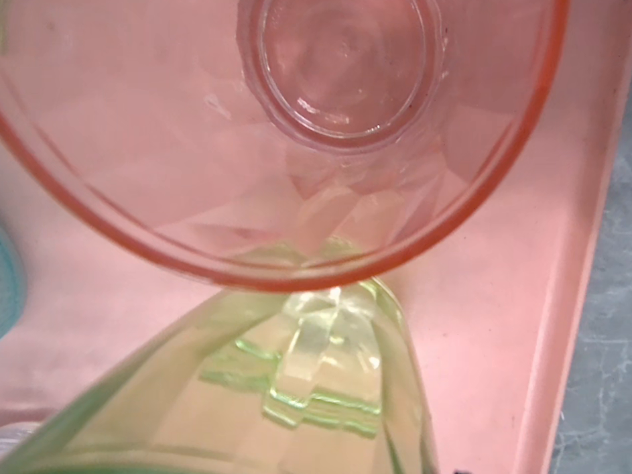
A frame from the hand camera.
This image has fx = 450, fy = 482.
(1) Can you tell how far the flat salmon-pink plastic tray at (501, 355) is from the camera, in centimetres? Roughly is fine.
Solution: Approximately 17cm.
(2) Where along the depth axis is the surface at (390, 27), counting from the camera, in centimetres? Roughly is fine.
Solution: 15cm from the camera.
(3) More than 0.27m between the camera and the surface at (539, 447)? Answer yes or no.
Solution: no
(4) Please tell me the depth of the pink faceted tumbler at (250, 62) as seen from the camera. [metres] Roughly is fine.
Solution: I'd estimate 0.16m.
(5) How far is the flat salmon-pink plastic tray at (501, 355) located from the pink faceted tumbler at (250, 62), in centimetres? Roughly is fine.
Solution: It comes to 13cm.
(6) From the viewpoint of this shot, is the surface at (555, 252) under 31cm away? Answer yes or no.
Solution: yes
